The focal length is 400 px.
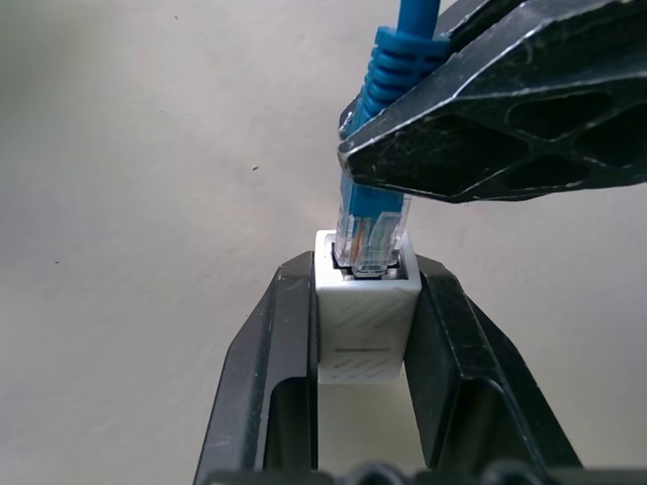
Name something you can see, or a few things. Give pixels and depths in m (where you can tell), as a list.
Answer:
- white coupler [366,324]: 0.081 m
- clear plug [372,226]

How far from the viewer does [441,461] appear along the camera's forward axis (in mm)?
66

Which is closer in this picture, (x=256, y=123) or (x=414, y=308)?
(x=414, y=308)

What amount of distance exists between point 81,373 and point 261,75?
0.352 ft

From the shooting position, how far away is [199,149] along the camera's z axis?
12.2 cm

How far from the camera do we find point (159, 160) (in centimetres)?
11.8

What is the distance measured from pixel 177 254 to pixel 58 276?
29 mm

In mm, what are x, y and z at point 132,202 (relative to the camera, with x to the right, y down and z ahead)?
(-53, -12, 111)

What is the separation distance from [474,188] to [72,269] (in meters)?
0.097

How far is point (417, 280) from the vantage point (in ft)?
0.253

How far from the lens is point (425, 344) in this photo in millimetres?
72

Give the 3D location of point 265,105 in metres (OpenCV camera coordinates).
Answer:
(-0.020, -0.047, 0.135)

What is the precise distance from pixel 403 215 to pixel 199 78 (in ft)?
0.322

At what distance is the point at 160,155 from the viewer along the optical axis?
0.119 meters

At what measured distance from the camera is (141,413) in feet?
0.299

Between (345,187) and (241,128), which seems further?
(241,128)

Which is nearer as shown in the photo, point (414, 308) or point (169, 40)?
point (414, 308)

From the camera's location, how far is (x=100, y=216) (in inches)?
4.22
